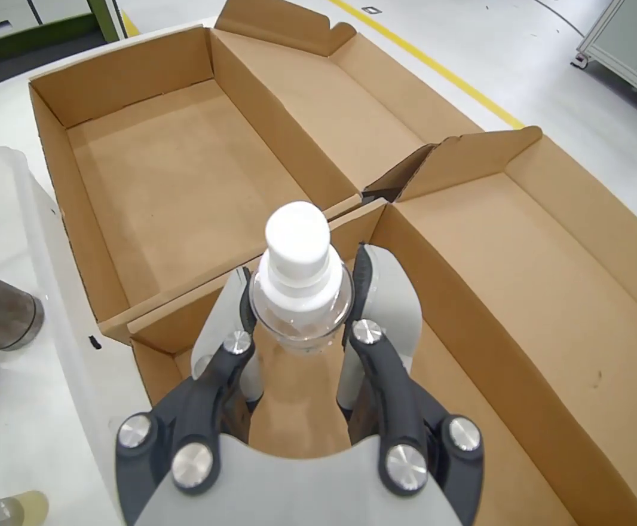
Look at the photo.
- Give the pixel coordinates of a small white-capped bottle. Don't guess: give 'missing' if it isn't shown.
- <297, 235>
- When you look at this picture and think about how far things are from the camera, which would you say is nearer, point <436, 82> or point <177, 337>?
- point <177, 337>
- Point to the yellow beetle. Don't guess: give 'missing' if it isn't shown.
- missing
